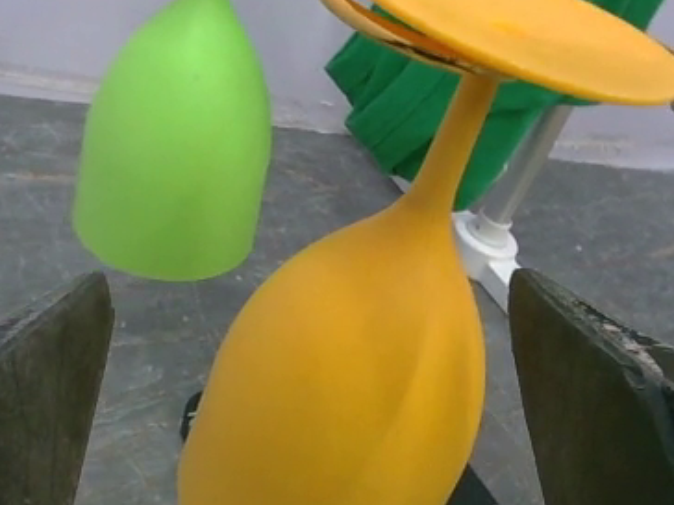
Operator: distance camera pixel (421, 115)
Measure in millimeters.
Robot: 451 millimetres
Operator: distance camera pixel (193, 383)
Measure in millimeters.
Robot: 425 millimetres
Operator: distance camera pixel (534, 400)
Measure in millimeters.
Robot: 134 millimetres
Operator: distance camera pixel (504, 197)
Measure in millimeters.
Robot: 564 millimetres
Operator: distance camera pixel (10, 261)
Measure in millimeters.
Robot: 454 millimetres
Operator: distance camera pixel (450, 361)
Measure in millimeters.
Robot: 176 millimetres
Operator: From the camera, how far is pixel (552, 47) (millimeters)?
Robot: 133 millimetres
